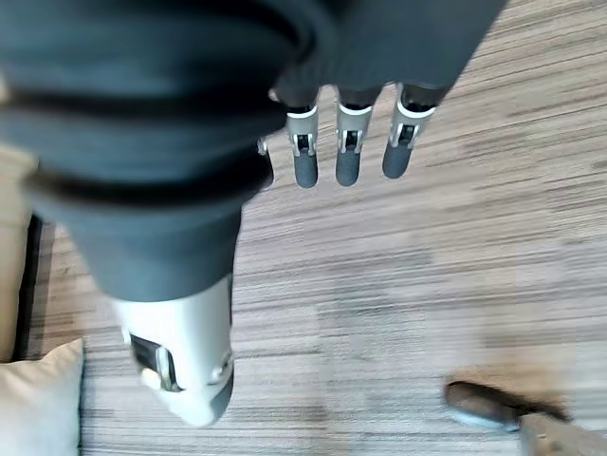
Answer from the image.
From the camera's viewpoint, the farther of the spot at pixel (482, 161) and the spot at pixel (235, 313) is the spot at pixel (235, 313).
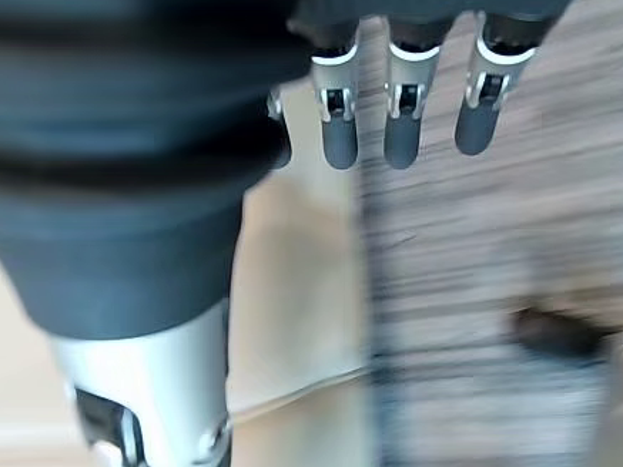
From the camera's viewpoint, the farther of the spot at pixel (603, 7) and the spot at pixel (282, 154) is the spot at pixel (603, 7).
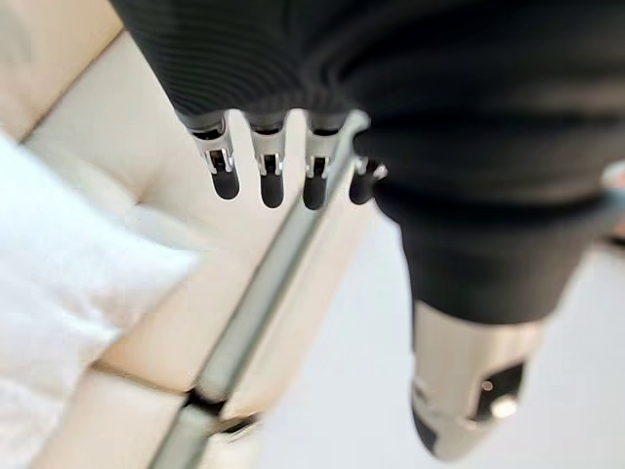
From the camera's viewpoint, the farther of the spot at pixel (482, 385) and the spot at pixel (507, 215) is the spot at pixel (482, 385).
